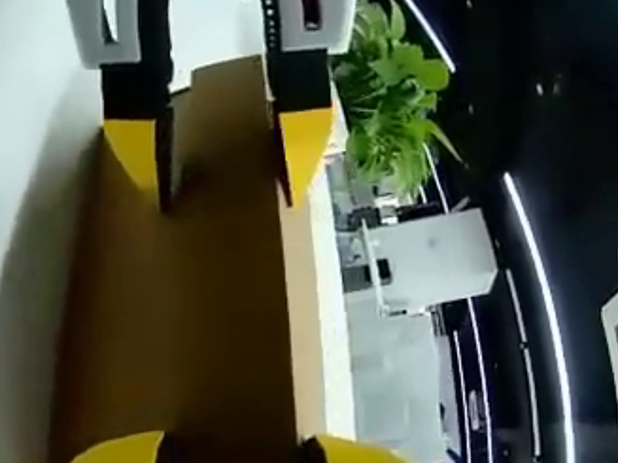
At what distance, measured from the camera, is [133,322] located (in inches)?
5.51

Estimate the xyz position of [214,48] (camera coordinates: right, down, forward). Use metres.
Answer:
(-0.121, -0.261, 0.512)

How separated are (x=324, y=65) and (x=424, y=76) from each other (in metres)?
0.59

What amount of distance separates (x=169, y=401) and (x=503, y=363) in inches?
244.72

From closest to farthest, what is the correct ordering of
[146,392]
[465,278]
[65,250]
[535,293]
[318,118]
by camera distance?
[146,392] → [318,118] → [65,250] → [535,293] → [465,278]

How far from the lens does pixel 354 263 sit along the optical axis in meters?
4.75

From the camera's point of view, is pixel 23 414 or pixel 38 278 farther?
pixel 38 278

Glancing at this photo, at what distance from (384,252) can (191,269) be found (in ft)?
19.13

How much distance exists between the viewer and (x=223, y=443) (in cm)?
11.0

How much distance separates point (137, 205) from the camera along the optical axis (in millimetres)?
176

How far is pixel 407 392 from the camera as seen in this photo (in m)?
1.08

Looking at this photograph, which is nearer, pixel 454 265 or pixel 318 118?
pixel 318 118

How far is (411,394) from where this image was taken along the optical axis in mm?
1073

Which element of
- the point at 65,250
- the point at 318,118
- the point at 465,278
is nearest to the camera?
the point at 318,118

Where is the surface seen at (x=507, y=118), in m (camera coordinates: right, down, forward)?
(2.318, -1.286, 4.046)

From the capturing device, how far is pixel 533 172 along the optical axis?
3.82m

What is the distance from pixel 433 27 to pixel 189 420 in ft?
19.13

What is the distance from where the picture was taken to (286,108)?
5.89 inches

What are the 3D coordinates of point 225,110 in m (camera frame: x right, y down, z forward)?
(-0.040, -0.062, 0.194)

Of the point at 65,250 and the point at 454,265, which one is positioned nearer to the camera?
the point at 65,250

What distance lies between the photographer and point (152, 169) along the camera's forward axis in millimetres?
155

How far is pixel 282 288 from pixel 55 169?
0.15 metres

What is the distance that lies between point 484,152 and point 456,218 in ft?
4.26
